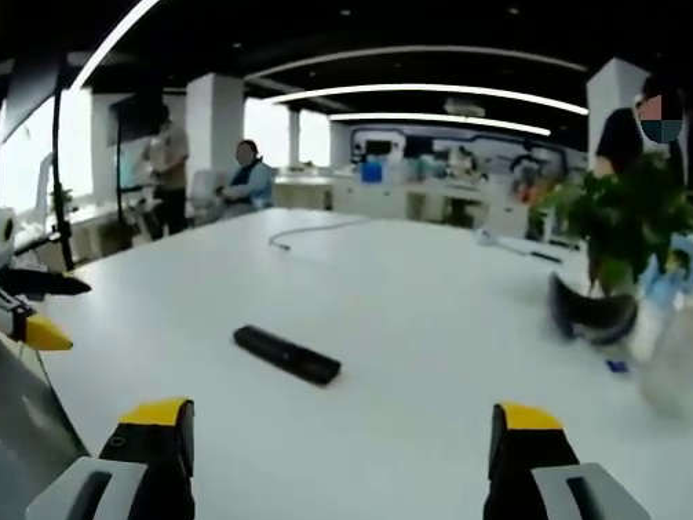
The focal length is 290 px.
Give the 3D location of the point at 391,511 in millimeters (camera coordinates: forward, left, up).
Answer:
(156, -36, -186)

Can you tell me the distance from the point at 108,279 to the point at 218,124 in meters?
3.297

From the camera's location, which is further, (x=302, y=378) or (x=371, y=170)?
(x=371, y=170)

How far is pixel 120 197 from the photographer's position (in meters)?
1.377

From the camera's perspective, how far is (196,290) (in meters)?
0.492

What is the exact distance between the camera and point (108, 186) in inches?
97.88

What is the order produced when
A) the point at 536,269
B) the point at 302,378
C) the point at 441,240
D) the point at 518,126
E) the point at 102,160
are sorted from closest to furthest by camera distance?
the point at 302,378 → the point at 536,269 → the point at 441,240 → the point at 102,160 → the point at 518,126

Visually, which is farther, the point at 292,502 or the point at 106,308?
the point at 106,308

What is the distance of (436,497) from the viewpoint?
0.539 ft

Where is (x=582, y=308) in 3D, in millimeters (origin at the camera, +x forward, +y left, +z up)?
(361, -389, -77)

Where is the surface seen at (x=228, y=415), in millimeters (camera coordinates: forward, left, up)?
(238, 115, -152)

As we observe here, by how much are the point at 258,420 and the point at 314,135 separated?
5.320 metres

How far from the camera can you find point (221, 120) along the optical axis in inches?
123.30

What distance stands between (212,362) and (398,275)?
1.319 ft

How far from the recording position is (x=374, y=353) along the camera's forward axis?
0.350 m

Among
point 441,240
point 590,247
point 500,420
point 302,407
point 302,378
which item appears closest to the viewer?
point 500,420

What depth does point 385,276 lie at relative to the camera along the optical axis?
1.929ft

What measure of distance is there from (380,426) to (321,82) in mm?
4788

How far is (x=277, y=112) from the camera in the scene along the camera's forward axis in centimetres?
457.4

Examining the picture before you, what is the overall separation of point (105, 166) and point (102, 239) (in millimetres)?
1639

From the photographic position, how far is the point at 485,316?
43.9 cm

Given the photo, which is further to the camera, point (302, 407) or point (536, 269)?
point (536, 269)

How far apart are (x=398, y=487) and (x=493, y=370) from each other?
7.85 inches
